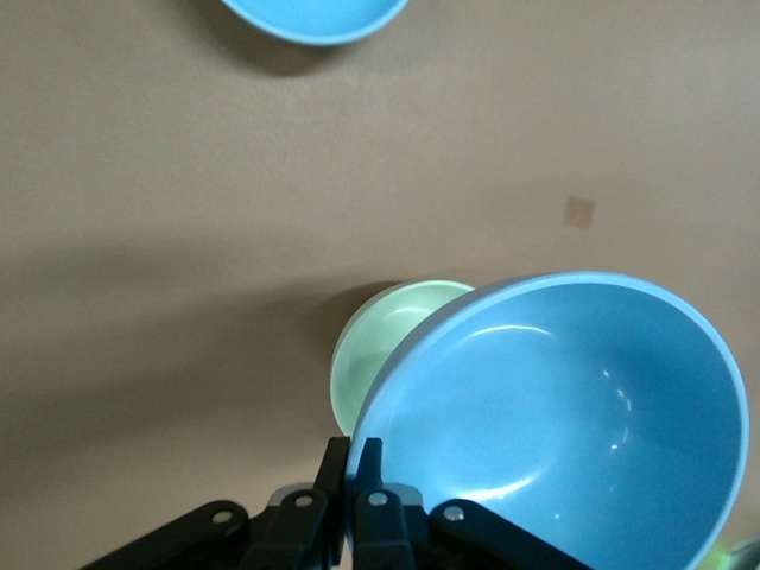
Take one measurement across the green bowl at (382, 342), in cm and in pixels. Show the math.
Physical span: about 10.6 cm
Opposite edges: (331, 401), (430, 281)
Span in pixels = sqrt((430 - 331)^2 + (401 - 281)^2) = 156 px
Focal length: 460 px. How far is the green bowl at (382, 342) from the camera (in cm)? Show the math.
Depth = focal length * physical span / span in pixels = 460 * 10.6 / 156 = 31.3 cm
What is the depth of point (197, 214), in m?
0.29
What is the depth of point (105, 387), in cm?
30.0
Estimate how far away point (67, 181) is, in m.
0.27
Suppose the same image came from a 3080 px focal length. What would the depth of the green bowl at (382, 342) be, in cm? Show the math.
Depth = focal length * physical span / span in pixels = 3080 * 10.6 / 156 = 209.3 cm
